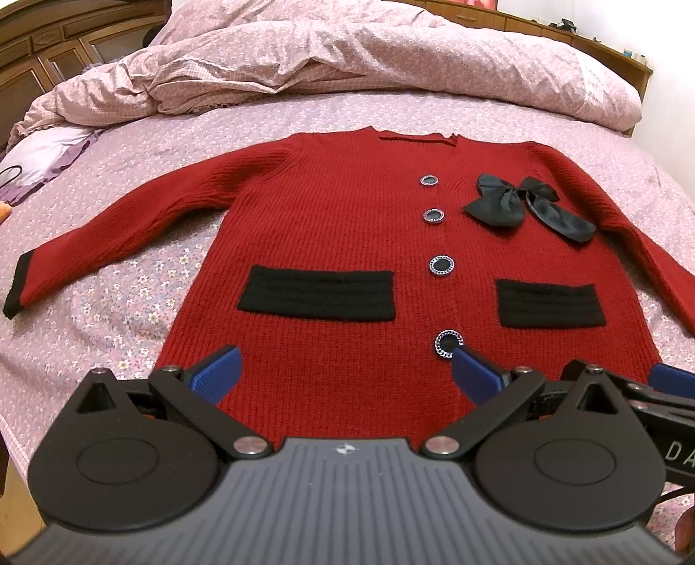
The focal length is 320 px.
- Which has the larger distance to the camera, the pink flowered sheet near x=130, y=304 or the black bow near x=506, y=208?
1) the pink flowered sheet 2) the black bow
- 2) the black bow
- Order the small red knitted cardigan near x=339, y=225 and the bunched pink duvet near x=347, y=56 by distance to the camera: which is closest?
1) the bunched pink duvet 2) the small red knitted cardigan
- 2) the small red knitted cardigan
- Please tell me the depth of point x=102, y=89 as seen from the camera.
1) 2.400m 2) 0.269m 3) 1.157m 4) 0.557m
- 4) 0.557m
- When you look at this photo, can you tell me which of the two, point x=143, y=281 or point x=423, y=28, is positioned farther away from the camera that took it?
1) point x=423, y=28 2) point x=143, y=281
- 1) point x=423, y=28
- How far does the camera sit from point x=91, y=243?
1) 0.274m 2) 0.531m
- 1) 0.274m
